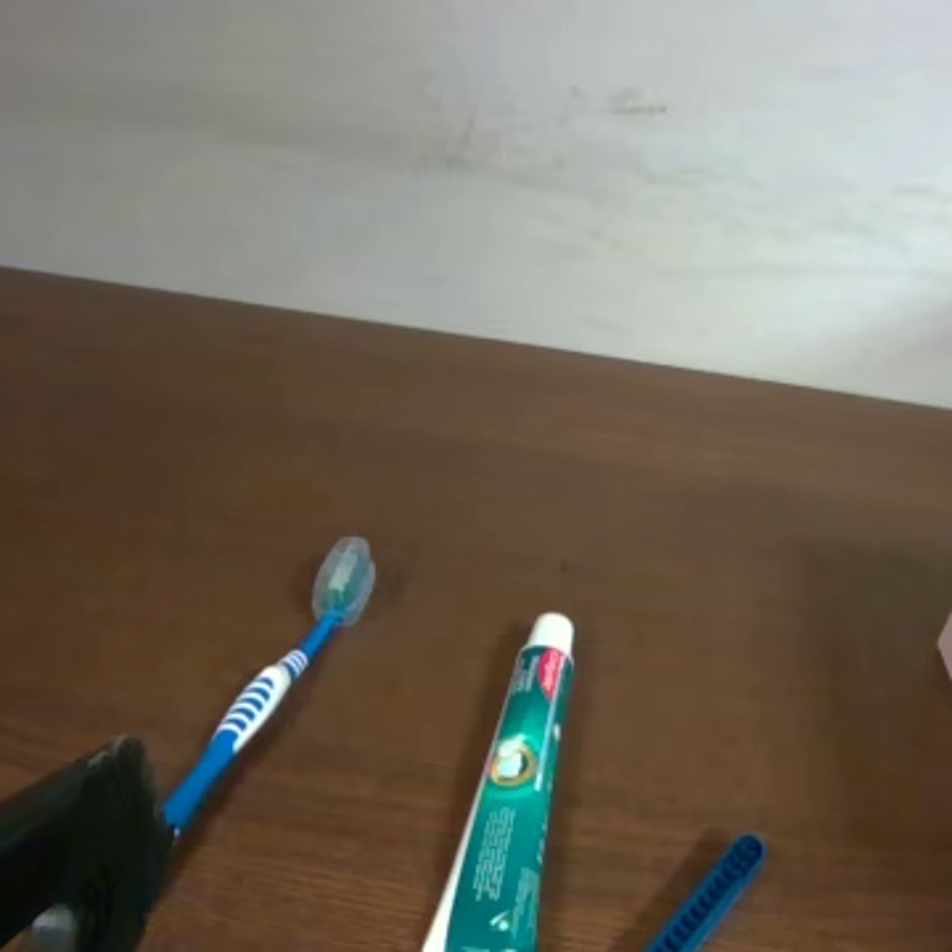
**Question:** If you extend the line from the toothbrush seen at (345, 583) through the teal Colgate toothpaste tube seen at (490, 900) beyond the teal Colgate toothpaste tube seen at (490, 900), does it keep heading left or right horizontally?
**Answer:** right

**Question:** If rows were numbered upward starting from the bottom edge, which of the toothbrush seen at (345, 583) or the teal Colgate toothpaste tube seen at (490, 900) would be in a higher-numbered row?
**Answer:** the toothbrush

**Question:** If the teal Colgate toothpaste tube seen at (490, 900) rolls and bumps the toothbrush seen at (345, 583), does the toothbrush seen at (345, 583) get pushed right or left as the camera sees it?
**Answer:** left

